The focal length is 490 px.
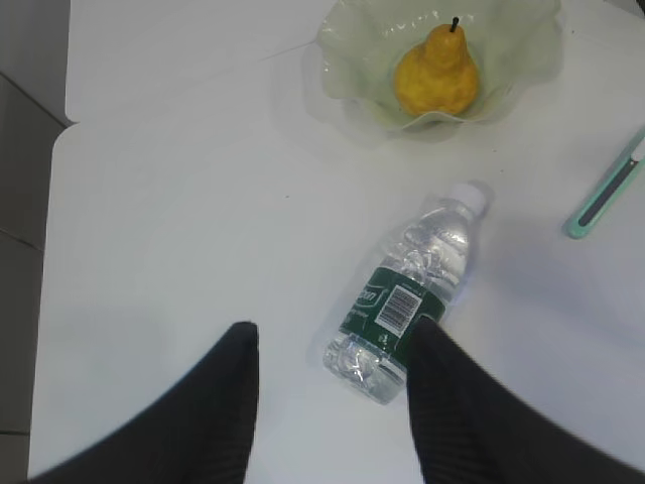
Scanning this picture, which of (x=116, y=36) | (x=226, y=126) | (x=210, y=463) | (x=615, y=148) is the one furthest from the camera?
(x=116, y=36)

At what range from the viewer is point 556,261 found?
391 mm

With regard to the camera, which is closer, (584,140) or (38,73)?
(584,140)

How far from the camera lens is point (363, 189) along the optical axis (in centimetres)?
46.3

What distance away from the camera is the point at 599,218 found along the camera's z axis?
1.286ft

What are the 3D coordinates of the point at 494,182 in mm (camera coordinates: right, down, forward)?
(149, -38, 434)

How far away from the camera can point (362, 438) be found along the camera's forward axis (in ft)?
1.22

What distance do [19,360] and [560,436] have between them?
118.3 cm

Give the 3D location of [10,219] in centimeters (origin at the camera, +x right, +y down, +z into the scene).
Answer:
(-68.2, -1.4, 109.1)

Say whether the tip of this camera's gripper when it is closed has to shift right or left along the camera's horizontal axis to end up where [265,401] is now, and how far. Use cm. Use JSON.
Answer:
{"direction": "left", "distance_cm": 4.9}

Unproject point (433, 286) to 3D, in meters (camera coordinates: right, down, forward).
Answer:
(0.079, 0.044, 0.355)

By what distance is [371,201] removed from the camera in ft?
1.49

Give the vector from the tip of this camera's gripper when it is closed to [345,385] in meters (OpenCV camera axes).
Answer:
(0.015, 0.094, 0.269)

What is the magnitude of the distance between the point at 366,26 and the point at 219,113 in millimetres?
183

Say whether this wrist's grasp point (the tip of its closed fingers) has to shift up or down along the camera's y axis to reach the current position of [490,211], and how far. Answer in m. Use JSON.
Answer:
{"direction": "up", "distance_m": 0.044}

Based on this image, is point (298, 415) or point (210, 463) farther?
point (298, 415)

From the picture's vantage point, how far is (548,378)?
0.36 meters

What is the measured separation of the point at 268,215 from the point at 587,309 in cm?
27.9

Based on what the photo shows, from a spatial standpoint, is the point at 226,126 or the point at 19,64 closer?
the point at 226,126

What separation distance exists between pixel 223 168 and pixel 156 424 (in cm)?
45.4

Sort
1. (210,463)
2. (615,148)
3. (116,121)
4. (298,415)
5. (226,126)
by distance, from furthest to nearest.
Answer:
(116,121) → (226,126) → (615,148) → (298,415) → (210,463)

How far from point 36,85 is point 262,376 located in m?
1.16

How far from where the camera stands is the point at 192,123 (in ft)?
1.82

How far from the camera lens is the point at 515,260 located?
15.71 inches

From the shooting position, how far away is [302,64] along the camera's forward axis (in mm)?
552

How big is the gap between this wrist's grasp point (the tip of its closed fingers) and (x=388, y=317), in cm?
23.0

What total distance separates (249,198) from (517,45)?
0.960 feet
